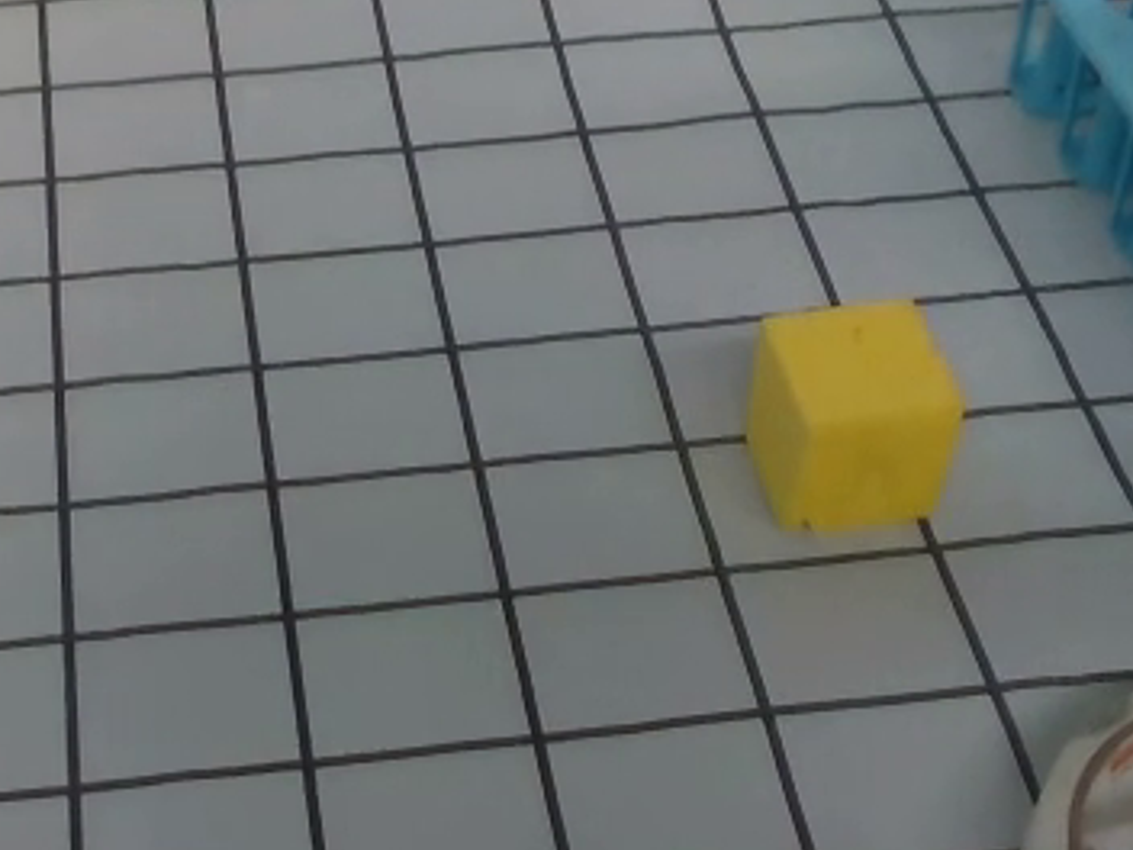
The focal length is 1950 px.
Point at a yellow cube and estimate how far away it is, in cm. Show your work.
Location: (857, 400)
Edges: (842, 307), (865, 521)
Size in the image = √((865 - 842)² + (521 - 307)²) = 215 px
Actual size ≈ 5.1 cm
Depth = focal length · actual size / size in the image = 1950 · 5.1 / 215 = 46.3 cm
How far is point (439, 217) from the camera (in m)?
0.559
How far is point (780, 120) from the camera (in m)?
0.586
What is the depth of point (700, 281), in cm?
53.9
